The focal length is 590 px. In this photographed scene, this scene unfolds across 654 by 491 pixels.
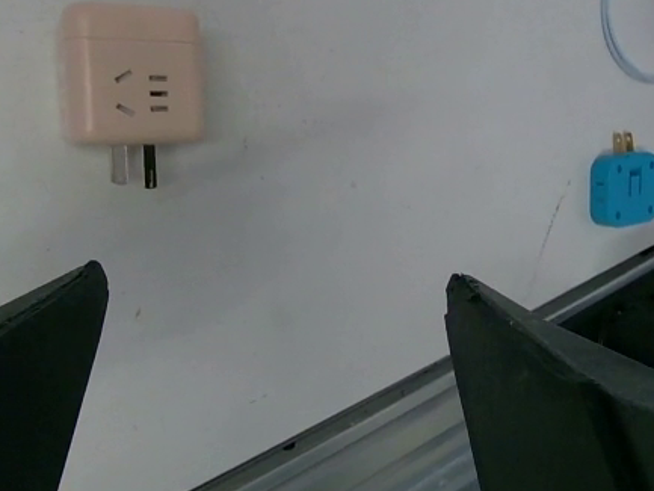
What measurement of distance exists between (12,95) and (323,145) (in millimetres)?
168

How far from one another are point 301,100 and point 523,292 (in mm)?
227

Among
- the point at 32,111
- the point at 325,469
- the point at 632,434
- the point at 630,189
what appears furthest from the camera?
the point at 630,189

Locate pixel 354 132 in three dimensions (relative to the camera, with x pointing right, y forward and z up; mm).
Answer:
(16, 357, 69)

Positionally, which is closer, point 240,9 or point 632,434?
point 632,434

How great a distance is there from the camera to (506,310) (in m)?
0.117

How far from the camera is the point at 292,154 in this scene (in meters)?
0.340

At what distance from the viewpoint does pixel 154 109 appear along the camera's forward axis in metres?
0.244

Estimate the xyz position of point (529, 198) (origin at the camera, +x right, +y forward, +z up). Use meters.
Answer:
(0.147, 0.438, 0.035)

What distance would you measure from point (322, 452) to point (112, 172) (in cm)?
21.9

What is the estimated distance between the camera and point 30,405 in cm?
10.8

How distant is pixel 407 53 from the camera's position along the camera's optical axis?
0.368m

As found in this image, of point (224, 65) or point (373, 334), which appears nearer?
point (224, 65)

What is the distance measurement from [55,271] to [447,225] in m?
0.247

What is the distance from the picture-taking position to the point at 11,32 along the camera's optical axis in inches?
10.25

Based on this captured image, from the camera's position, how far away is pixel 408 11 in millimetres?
364

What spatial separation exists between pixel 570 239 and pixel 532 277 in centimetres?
4.7

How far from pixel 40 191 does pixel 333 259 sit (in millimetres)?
169

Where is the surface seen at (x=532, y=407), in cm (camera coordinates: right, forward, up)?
(3.3, 9.8, -2.6)

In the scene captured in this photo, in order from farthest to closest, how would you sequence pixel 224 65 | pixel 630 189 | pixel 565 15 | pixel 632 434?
1. pixel 630 189
2. pixel 565 15
3. pixel 224 65
4. pixel 632 434

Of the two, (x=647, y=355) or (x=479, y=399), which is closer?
(x=479, y=399)

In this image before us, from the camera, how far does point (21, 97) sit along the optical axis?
26.7cm

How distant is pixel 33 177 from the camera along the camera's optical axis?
0.275 meters
